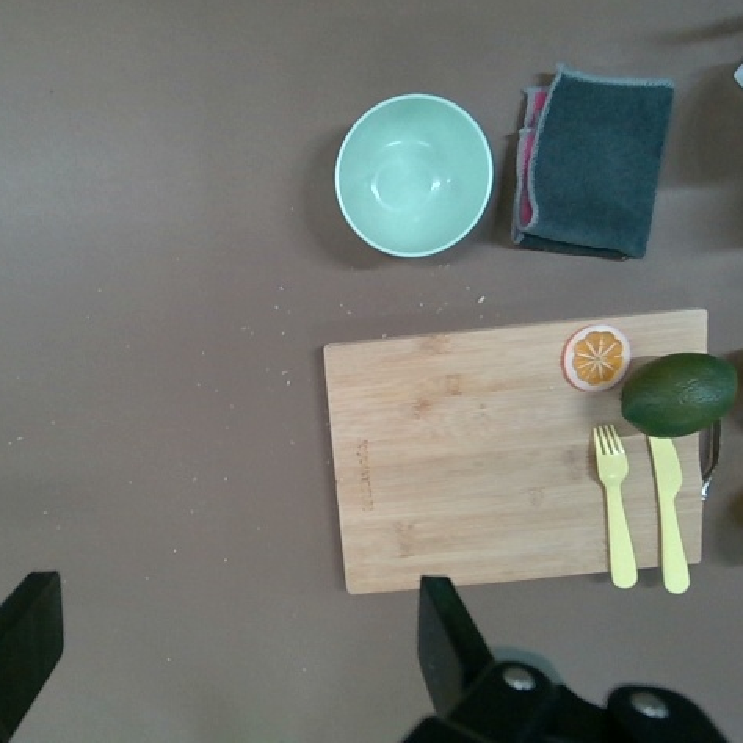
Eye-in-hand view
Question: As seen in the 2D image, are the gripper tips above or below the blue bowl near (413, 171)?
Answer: below

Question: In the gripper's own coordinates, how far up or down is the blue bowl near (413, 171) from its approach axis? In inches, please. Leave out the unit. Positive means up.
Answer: 7.2

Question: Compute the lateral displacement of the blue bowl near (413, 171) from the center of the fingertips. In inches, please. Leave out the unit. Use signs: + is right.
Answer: 4.7

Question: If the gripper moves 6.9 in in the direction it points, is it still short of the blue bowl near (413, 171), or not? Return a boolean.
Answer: true

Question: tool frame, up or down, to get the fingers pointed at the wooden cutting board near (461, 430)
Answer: down

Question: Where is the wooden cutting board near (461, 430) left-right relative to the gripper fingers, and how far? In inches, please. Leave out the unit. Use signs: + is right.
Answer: 6.7

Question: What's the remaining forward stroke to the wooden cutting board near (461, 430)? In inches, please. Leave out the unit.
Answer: 14.6

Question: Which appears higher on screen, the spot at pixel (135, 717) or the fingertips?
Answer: the fingertips

